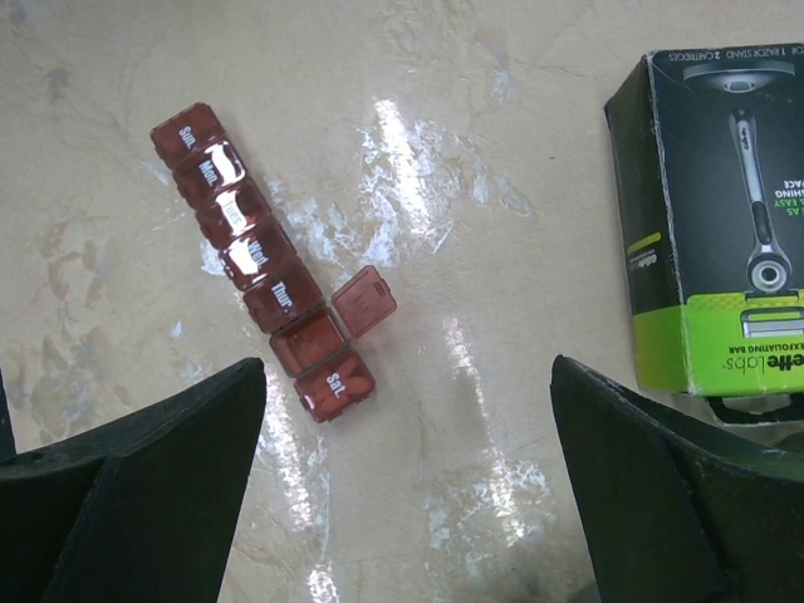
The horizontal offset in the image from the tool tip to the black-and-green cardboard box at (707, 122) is 156 millimeters to the right.
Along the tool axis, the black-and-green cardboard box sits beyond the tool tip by 157 millimeters.
